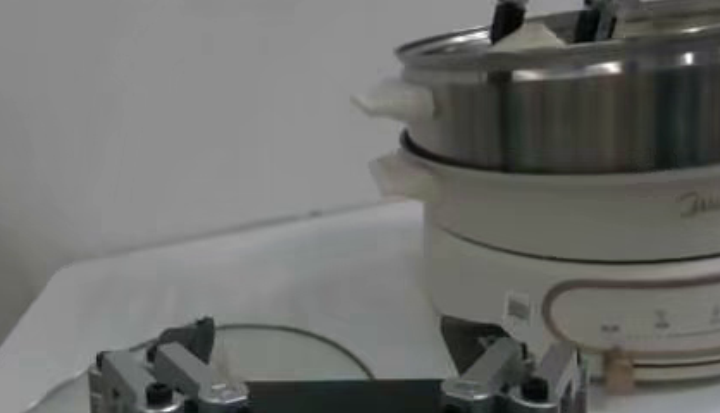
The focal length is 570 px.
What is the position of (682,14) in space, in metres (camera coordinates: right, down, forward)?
(0.277, -0.166, 0.514)

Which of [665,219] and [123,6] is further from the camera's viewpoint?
[123,6]

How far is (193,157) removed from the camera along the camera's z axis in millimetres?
706

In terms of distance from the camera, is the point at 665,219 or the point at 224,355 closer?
the point at 665,219

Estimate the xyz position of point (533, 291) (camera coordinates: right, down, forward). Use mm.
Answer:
(111, 55, 383)

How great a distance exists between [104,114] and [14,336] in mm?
280

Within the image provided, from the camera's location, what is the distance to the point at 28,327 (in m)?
0.550

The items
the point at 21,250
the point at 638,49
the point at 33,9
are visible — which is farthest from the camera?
the point at 21,250

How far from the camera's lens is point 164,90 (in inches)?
26.51

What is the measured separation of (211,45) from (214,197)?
193mm

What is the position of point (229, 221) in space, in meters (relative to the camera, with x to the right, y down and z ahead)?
(-0.175, 0.019, 0.742)

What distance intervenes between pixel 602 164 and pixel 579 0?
0.496 m

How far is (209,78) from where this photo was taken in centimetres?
68.0

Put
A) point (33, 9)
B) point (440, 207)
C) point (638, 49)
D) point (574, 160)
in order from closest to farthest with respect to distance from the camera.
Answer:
point (638, 49), point (574, 160), point (440, 207), point (33, 9)

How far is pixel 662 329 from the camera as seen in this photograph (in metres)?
0.360

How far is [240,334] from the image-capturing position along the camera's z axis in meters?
0.494

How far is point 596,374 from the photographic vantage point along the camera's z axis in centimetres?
38.0

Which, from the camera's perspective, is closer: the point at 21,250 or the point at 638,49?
the point at 638,49

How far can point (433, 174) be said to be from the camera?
1.369 feet

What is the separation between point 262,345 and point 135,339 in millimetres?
131

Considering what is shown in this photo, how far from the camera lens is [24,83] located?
0.637 meters

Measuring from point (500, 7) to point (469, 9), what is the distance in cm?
30.1

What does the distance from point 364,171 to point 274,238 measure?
152 mm
